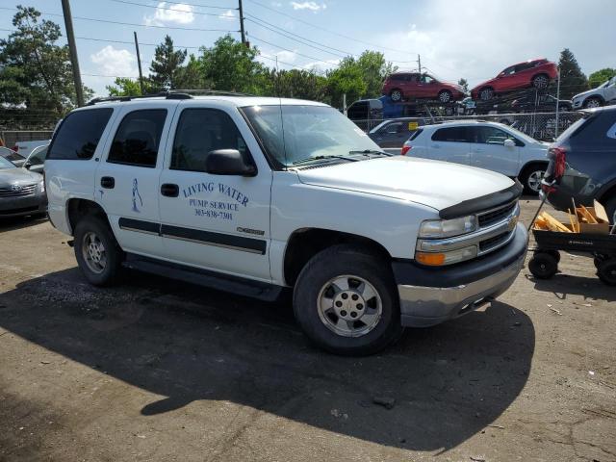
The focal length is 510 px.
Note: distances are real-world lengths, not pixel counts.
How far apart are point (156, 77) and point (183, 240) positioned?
5789 centimetres

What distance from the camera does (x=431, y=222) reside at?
333 cm

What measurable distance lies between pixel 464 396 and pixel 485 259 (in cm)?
99

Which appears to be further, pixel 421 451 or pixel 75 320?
pixel 75 320

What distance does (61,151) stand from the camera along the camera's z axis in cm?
591

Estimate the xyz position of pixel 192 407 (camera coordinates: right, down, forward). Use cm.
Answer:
(-75, 114, 329)

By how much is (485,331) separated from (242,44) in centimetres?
3506

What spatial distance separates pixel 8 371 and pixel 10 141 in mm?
27598

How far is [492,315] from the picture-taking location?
459cm

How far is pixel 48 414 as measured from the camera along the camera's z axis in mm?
3312

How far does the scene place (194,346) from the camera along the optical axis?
4230 millimetres

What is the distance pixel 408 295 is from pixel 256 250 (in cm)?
133

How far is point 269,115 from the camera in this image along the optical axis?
14.5 ft

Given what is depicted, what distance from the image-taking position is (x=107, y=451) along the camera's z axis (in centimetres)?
289

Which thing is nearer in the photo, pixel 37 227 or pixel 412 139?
pixel 37 227

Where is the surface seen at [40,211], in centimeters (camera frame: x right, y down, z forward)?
(-537, -40, 1025)

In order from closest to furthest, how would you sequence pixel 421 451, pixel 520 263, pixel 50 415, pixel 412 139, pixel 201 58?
1. pixel 421 451
2. pixel 50 415
3. pixel 520 263
4. pixel 412 139
5. pixel 201 58

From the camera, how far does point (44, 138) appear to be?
2827 cm

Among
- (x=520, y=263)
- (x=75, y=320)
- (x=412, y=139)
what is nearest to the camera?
(x=520, y=263)

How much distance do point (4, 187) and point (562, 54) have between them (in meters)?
84.3

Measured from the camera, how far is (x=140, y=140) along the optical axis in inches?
200

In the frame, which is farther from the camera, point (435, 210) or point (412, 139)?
point (412, 139)

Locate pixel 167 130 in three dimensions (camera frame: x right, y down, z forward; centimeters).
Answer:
(-131, -94, 477)
